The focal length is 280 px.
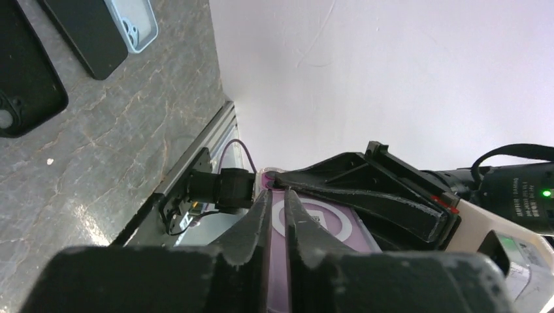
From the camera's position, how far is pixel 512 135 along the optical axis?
0.685 m

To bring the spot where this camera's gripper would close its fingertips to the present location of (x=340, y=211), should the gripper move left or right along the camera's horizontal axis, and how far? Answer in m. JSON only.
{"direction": "right", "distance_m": 0.047}

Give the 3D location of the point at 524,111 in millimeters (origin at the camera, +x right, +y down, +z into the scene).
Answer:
(561, -105, 645)

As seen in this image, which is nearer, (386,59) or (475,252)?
(475,252)

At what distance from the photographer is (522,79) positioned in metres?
0.606

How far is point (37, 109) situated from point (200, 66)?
361mm

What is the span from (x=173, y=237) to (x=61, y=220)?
25.1 centimetres

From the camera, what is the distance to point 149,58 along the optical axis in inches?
17.09

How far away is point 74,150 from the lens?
31.9cm

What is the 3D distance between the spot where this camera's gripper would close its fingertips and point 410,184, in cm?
12.3

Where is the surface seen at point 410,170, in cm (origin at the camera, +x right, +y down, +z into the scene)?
(10.5, 1.1, 22.9)

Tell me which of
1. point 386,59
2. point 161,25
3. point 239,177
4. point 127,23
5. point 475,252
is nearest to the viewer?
point 475,252

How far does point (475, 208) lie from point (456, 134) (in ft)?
2.025

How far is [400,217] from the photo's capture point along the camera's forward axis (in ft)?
0.660

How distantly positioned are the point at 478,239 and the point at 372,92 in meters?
0.568

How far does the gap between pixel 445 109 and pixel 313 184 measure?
60.7 centimetres

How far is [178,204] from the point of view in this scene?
53.5 centimetres

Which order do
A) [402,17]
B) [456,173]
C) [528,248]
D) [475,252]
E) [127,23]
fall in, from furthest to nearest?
[402,17] > [127,23] > [456,173] > [475,252] > [528,248]

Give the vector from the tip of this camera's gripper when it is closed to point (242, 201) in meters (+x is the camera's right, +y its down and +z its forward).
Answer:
(-0.070, 0.064, 0.372)

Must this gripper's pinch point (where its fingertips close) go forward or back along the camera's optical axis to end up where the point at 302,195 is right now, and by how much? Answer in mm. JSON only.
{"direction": "forward", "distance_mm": 78}

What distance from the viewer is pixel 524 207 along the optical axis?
21.2 cm

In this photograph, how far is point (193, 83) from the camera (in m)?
0.577

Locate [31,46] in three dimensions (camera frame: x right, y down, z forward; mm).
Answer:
(-233, -103, 261)

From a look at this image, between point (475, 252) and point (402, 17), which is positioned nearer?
point (475, 252)

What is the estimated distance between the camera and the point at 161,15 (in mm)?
451

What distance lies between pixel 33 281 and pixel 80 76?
22.3 centimetres

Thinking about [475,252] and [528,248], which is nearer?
[528,248]
